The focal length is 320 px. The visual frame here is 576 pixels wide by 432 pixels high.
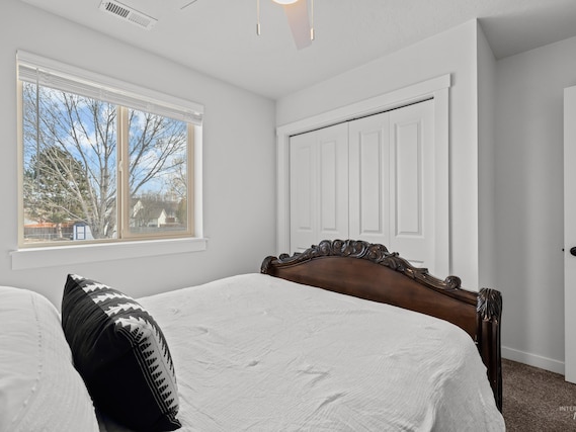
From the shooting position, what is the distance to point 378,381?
3.03ft

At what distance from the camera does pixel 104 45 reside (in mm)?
2321

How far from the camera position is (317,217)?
10.8 feet

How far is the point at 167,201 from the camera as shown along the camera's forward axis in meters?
2.88

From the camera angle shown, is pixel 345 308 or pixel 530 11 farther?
pixel 530 11

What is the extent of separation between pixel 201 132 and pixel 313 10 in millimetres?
1426

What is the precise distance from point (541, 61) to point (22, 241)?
4.04 metres

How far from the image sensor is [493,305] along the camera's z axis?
137 cm

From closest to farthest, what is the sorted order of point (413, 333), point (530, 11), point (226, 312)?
point (413, 333)
point (226, 312)
point (530, 11)

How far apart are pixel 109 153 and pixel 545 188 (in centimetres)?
348

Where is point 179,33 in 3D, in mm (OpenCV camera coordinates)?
(-792, -1331, 2302)

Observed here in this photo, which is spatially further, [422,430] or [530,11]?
[530,11]

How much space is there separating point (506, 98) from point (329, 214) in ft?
5.93

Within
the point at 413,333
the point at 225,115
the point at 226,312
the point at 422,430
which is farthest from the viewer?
the point at 225,115

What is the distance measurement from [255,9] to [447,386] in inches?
89.4

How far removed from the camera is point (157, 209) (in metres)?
2.81

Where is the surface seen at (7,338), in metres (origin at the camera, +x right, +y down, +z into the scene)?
(-0.57, 0.25, 0.64)

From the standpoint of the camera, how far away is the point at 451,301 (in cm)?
155

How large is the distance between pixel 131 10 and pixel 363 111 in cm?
188

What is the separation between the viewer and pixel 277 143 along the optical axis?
357cm

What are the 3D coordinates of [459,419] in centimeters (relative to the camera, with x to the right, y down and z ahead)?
(51, 61, 94)

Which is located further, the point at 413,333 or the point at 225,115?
the point at 225,115

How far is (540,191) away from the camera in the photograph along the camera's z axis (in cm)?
252
